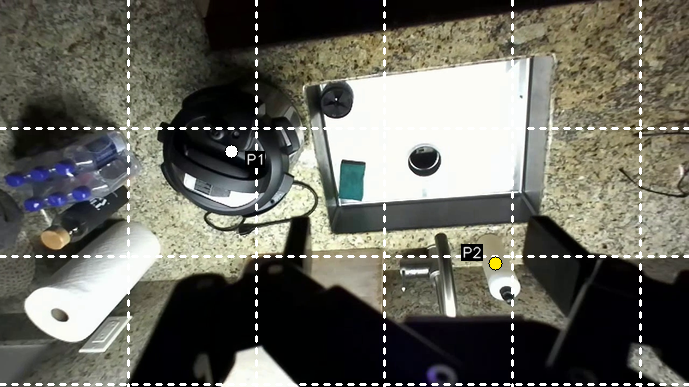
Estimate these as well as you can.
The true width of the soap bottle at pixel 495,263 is 2.6 inches.
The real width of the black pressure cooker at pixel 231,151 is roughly 9.5 inches.
